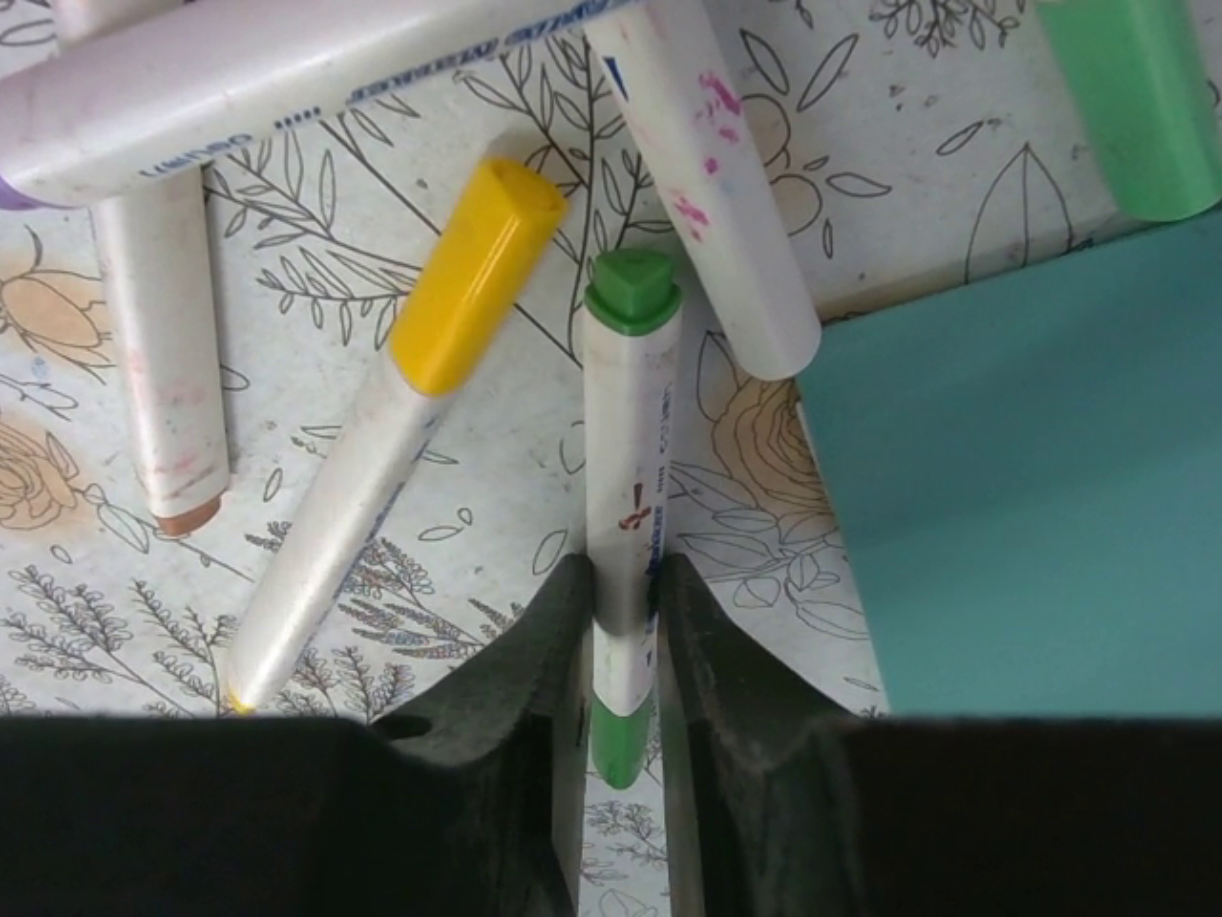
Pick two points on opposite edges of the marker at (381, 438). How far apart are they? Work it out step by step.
Physical span ≈ 1.2 cm
Endpoints: (347, 420), (416, 457)
Span in pixels = √((416 - 347)² + (457 - 420)²) = 78 px
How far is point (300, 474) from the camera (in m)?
0.14
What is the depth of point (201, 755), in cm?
3.3
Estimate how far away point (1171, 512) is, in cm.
13.6
